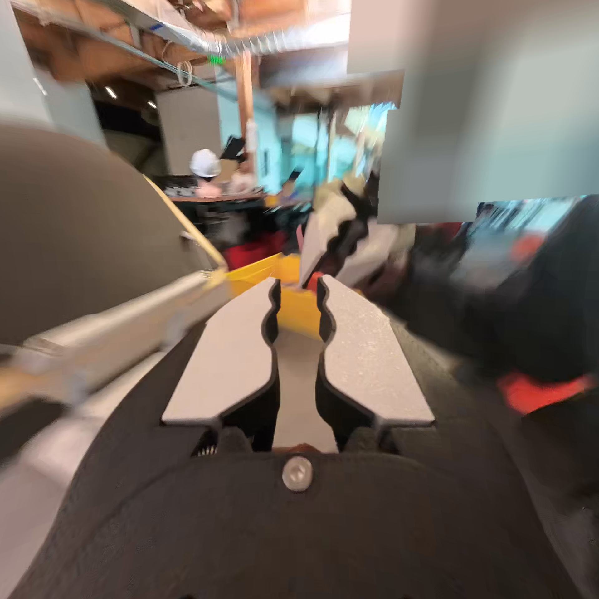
Operator: Need depth of the yellow bin at column 259, row 272 from the camera. Answer in cm. Number only.
Robot: 67.4
Operator: Of pixel column 159, row 410 and pixel column 474, row 373, is the latter farther from the camera? Write 1 for yes and 0 for no.
Robot: 1
Operator: How far away does pixel column 335, row 351 sit from the point where this was shot in cm? Number only.
Robot: 8.1
Operator: Of the two, pixel column 553, row 498 and pixel column 495, row 297, which one is farther back?
Robot: pixel column 495, row 297
